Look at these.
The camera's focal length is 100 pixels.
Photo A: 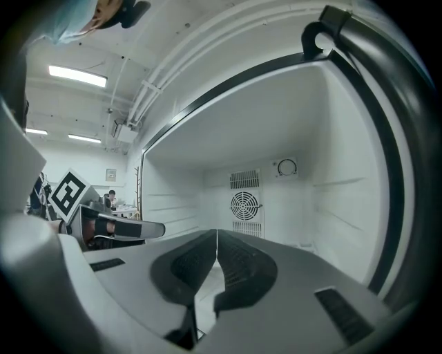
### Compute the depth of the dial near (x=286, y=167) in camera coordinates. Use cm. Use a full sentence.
The camera sees the dial near (x=286, y=167) at a depth of 23.0 cm.

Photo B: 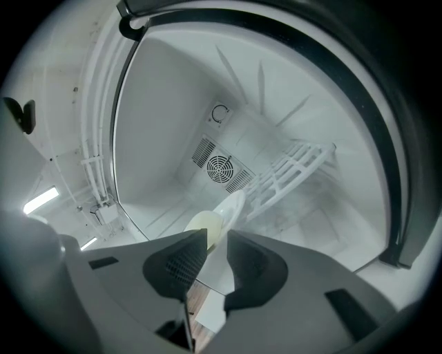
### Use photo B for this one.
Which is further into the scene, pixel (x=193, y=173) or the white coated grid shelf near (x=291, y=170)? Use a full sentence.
Between pixel (x=193, y=173) and the white coated grid shelf near (x=291, y=170), the greater distance from the camera belongs to pixel (x=193, y=173).

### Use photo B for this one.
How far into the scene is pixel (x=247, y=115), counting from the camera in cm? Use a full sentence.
In camera coordinates, pixel (x=247, y=115) has a depth of 22.1 cm.

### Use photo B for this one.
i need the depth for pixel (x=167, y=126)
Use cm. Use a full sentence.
Pixel (x=167, y=126) appears at a camera distance of 20.1 cm.

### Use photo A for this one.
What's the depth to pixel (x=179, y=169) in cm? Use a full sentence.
From the lens, pixel (x=179, y=169) is about 32.3 cm away.

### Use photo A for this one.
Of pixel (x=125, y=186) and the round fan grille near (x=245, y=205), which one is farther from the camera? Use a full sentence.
Of the round fan grille near (x=245, y=205) and pixel (x=125, y=186), the camera is farther from pixel (x=125, y=186).

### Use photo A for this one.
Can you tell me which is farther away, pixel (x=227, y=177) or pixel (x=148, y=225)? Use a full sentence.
Out of pixel (x=227, y=177) and pixel (x=148, y=225), the one further from the camera is pixel (x=227, y=177).

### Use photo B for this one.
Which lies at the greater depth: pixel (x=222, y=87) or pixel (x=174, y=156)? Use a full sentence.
Between pixel (x=174, y=156) and pixel (x=222, y=87), the one that lies farther from the camera is pixel (x=174, y=156).

